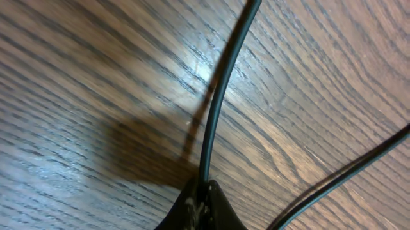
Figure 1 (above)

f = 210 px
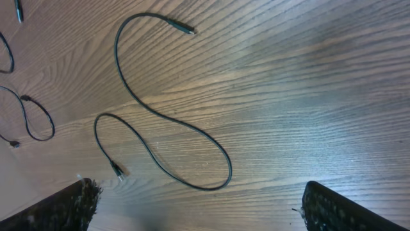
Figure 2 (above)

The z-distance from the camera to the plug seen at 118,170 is 0.46 m.
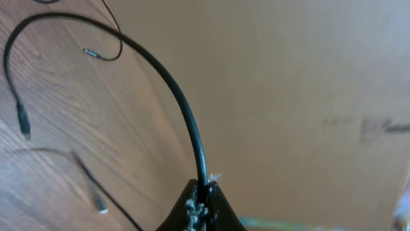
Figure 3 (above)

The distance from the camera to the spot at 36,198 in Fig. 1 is 0.08 m.
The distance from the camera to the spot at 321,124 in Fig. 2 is 0.24 m.
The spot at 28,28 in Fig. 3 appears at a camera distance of 0.37 m.
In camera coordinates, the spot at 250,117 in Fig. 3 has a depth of 0.69 m.
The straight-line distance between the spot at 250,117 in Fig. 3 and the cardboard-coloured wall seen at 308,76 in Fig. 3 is 0.21 m.
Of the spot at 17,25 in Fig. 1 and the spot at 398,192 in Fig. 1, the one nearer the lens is the spot at 17,25 in Fig. 1.
